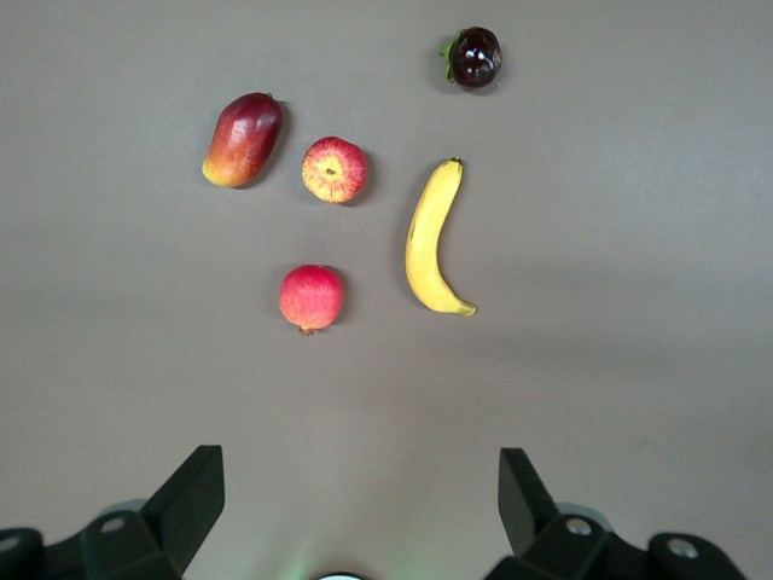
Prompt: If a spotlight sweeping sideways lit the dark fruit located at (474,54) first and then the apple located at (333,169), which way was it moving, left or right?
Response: left

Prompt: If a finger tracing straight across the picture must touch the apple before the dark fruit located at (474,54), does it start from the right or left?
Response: left

